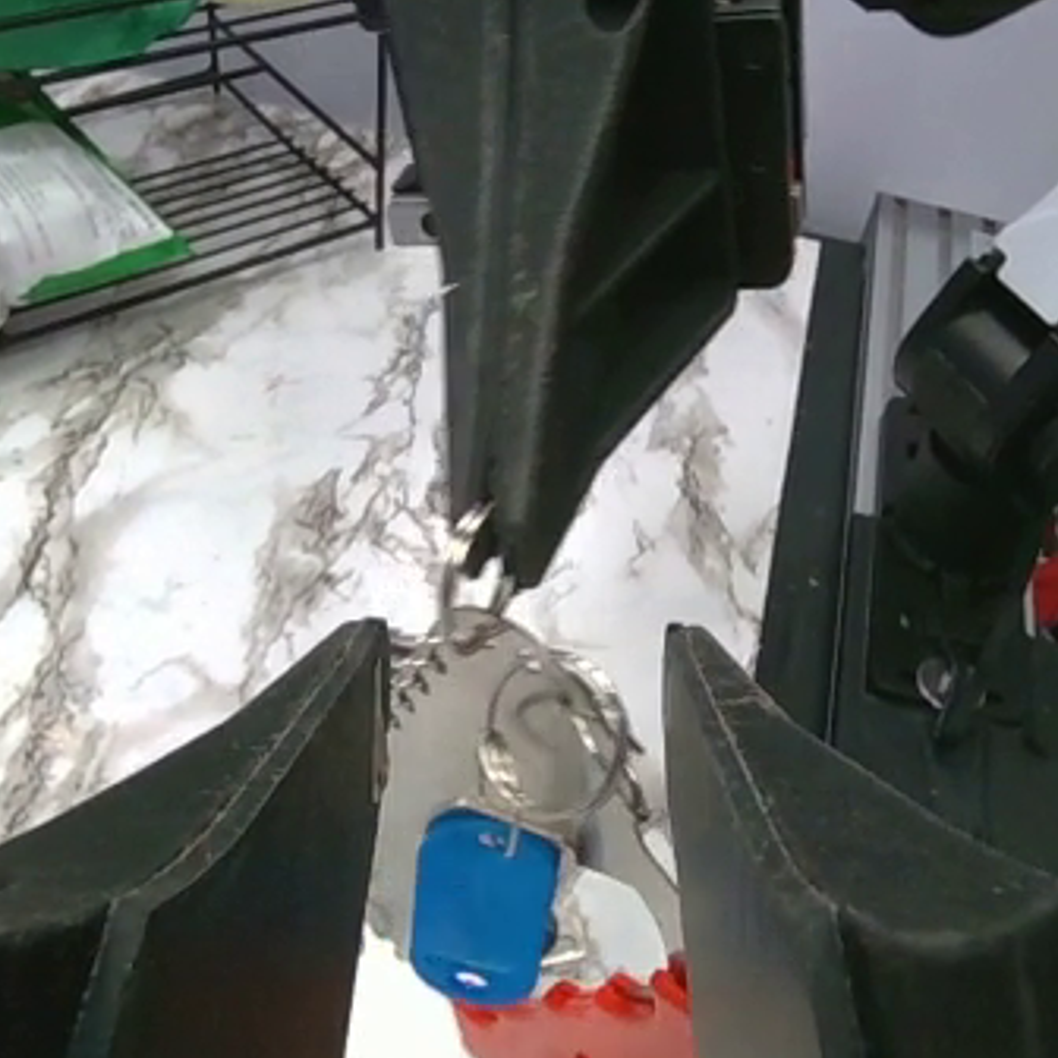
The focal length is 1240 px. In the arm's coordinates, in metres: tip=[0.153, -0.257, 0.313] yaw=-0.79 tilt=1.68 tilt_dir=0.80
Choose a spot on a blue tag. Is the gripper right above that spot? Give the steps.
Blue tag: pixel (486, 876)
Going straight down, the gripper lands at: (490, 875)
Offset right in the picture ≈ -0.001 m
Offset up in the picture ≈ 0.001 m
Picture right, in the arm's axes = (cos(yaw), sin(yaw)) = (cos(-0.79), sin(-0.79)) = (0.704, -0.710)
Picture up, in the arm's axes = (-sin(yaw), cos(yaw)) = (0.710, 0.704)
Move = offset right * picture right + offset up * picture up = -0.001 * (0.704, -0.710) + 0.001 * (0.710, 0.704) = (0.000, 0.001) m
New position = tip + move = (0.153, -0.257) + (0.000, 0.001) = (0.153, -0.256) m
Length of the move = sqrt(0.000^2 + 0.001^2) = 0.001 m
Lined up (within 0.02 m)? 0.001 < 0.02, so yes
